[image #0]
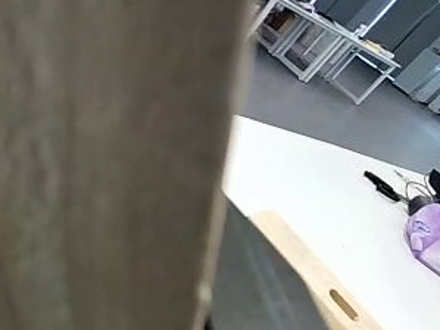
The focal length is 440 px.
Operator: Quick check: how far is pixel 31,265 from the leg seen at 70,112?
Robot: 2.1 cm
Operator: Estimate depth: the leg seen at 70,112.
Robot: 4.5 cm
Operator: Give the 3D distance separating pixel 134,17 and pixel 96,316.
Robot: 3.9 cm
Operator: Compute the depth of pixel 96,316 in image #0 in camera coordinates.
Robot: 5.8 cm
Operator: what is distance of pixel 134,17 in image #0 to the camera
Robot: 4.3 cm
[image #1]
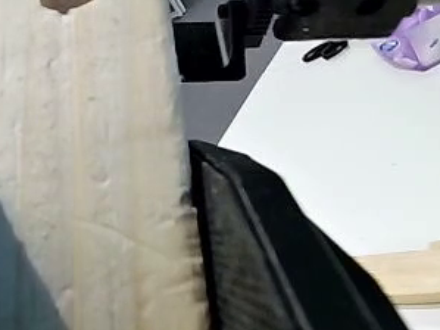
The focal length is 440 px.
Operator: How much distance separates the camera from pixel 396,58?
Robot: 74.8 cm
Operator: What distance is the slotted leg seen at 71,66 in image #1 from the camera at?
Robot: 8.5 cm
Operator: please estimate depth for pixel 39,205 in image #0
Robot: 4.9 cm
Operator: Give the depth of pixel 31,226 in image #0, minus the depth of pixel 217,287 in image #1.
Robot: -2.5 cm
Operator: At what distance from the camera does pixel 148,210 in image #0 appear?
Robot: 5.3 cm
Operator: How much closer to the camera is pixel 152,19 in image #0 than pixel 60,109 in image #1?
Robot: 3.8 cm
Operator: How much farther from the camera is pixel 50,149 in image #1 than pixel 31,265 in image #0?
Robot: 2.6 cm
